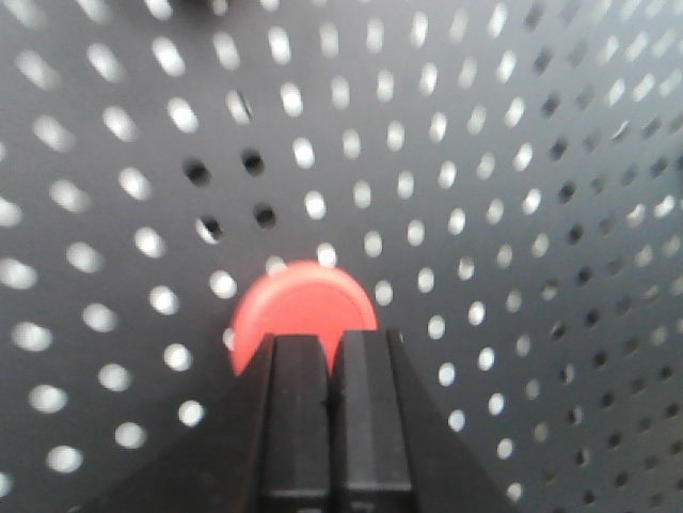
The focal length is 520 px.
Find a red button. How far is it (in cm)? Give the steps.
Pixel: (312, 298)
Edge pixels: (233, 319), (373, 311)
Size in pixels = √((373 − 233)² + (319 − 311)²) = 140 px
Actual size ≈ 3.9 cm
Distance = focal length × actual size / size in pixels = 520 × 3.9 / 140 = 14.5 cm
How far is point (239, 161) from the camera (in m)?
0.147
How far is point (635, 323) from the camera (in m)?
0.203
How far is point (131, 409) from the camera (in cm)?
14.1
